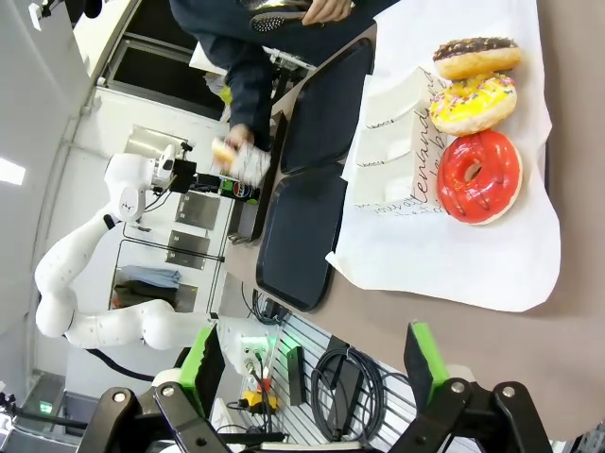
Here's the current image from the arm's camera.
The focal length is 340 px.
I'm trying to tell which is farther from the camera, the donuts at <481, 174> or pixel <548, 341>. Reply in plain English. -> Looking at the donuts at <481, 174> and pixel <548, 341>, the one further back is the donuts at <481, 174>.
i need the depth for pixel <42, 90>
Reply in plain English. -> The distance from the camera to pixel <42, 90> is 2.03 m.
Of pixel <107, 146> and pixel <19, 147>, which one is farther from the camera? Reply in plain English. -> Comparing pixel <19, 147> with pixel <107, 146>, the object at greater depth is pixel <107, 146>.
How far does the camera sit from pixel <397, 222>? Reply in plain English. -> Pixel <397, 222> is at a depth of 0.40 m.
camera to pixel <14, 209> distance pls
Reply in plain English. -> From the lens, pixel <14, 209> is about 2.26 m away.
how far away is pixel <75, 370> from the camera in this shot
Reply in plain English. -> The depth of pixel <75, 370> is 3.46 m.
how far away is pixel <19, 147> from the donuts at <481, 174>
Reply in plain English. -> The donuts at <481, 174> and pixel <19, 147> are 3.09 m apart.
